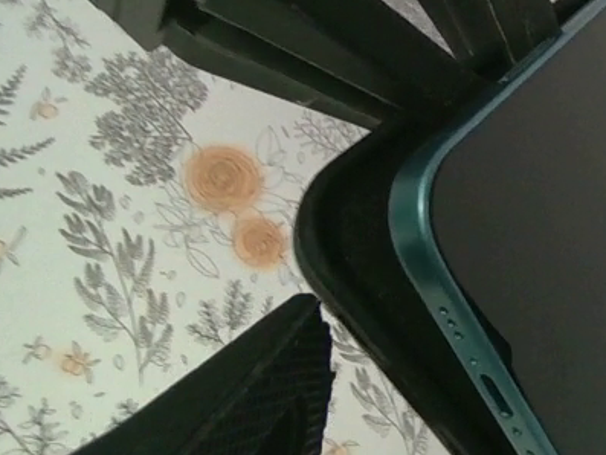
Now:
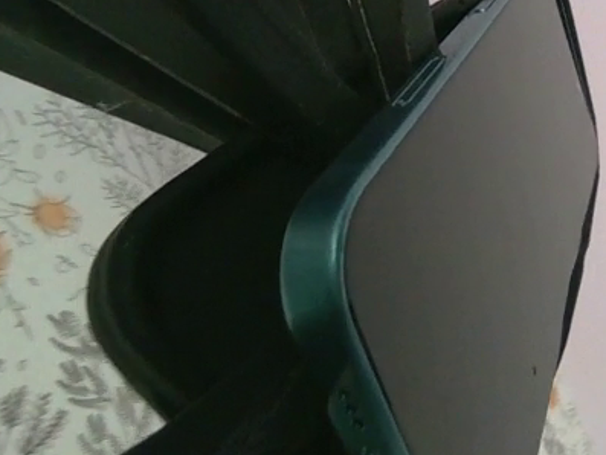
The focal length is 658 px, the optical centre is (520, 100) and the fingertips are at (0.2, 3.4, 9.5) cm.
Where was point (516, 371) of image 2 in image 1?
out of view
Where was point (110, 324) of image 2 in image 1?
[304, 262]
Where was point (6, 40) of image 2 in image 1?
[234, 61]
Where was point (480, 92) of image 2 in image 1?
out of view
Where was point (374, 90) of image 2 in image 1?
[499, 74]
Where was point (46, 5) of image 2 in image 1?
[245, 34]
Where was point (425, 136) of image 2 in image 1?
[522, 106]
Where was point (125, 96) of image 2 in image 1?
[314, 94]
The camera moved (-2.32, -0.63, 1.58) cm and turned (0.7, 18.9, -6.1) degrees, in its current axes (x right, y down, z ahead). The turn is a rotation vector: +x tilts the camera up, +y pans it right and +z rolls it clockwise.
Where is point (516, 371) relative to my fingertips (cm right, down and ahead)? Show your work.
In image 1: out of view, so can't triangulate
Depth ≈ 11.2 cm
Right of the camera = (x - centre x) × depth / focal length = (516 - 520) × 11.2 / 658 = -0.1 cm
Down from the camera = (y - centre y) × depth / focal length = (371 - 100) × 11.2 / 658 = 4.6 cm
Offset = (right, down, depth) - fingertips = (-0.1, 4.6, 11.2) - (0.2, 3.4, 9.5) = (-0.3, 1.2, 1.7) cm
If I closed now, would that point be between the fingertips? no
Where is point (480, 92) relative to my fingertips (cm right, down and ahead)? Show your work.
In image 1: out of view, so can't triangulate
Depth ≈ 11.6 cm
Right of the camera = (x - centre x) × depth / focal length = (480 - 520) × 11.6 / 658 = -0.7 cm
Down from the camera = (y - centre y) × depth / focal length = (92 - 100) × 11.6 / 658 = -0.1 cm
Offset = (right, down, depth) - fingertips = (-0.7, -0.1, 11.6) - (0.2, 3.4, 9.5) = (-0.9, -3.5, 2.1) cm
If I closed now, would that point be between the fingertips? no
